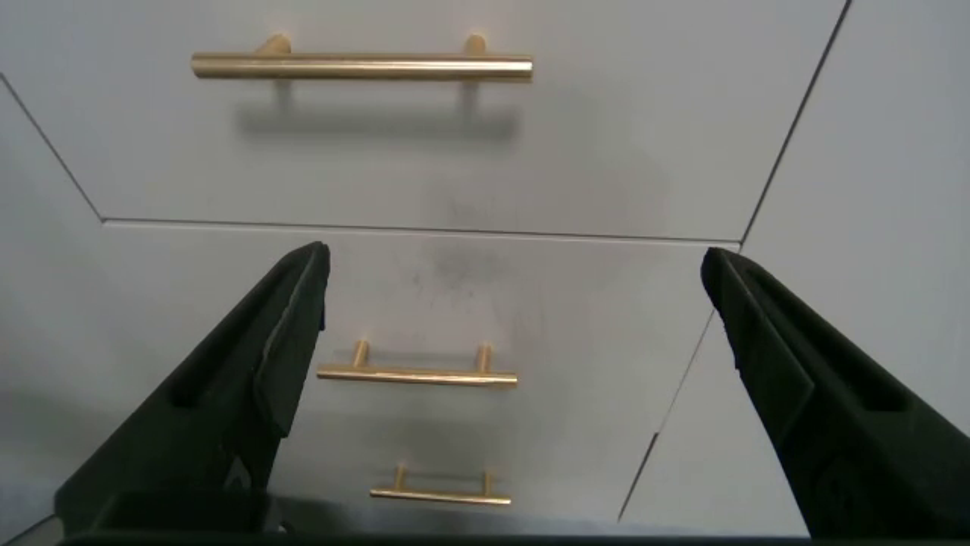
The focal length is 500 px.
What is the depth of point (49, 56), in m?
0.233
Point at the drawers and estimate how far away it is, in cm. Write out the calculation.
Pixel: (453, 181)
Edges: (34, 119), (790, 119)
Apparent size = 790 - 34 = 756 px
Actual size ≈ 39.2 cm
Distance = focal length · actual size / apparent size = 500 · 39.2 / 756 = 25.9 cm
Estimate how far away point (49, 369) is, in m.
0.431
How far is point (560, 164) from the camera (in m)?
0.271
